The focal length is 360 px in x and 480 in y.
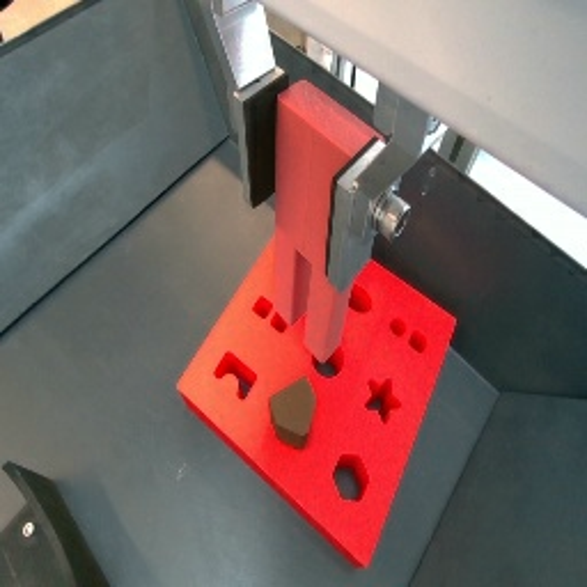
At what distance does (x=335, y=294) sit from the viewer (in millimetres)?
163

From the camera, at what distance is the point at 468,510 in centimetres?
36.5

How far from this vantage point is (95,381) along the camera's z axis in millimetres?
433

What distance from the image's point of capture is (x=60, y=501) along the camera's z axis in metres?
0.373

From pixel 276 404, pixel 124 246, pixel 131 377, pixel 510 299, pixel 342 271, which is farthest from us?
pixel 124 246

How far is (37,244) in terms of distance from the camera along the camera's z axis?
46.5cm

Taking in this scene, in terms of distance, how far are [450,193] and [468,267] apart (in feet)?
0.221

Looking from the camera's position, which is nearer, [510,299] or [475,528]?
[475,528]

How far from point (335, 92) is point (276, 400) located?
0.291m

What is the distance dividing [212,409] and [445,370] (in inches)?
11.35

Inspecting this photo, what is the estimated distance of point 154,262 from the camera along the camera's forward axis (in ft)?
1.645

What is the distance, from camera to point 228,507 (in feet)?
1.252

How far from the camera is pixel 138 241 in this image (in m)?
0.515

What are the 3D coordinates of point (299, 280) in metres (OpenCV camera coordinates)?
(0.006, -0.005, 0.188)

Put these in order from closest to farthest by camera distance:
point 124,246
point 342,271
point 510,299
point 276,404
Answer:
point 342,271
point 276,404
point 510,299
point 124,246

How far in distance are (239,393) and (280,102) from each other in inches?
12.24

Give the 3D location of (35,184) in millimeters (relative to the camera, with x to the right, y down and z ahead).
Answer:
(-328, -107, 461)

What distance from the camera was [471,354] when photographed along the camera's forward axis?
1.458 ft

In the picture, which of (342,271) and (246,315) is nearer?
(342,271)

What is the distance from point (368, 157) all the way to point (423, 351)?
338 millimetres

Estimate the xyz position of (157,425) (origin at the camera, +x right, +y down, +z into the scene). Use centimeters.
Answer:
(-15.1, 11.5, 41.4)

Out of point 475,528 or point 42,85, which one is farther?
point 42,85

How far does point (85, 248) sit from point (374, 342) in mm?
399
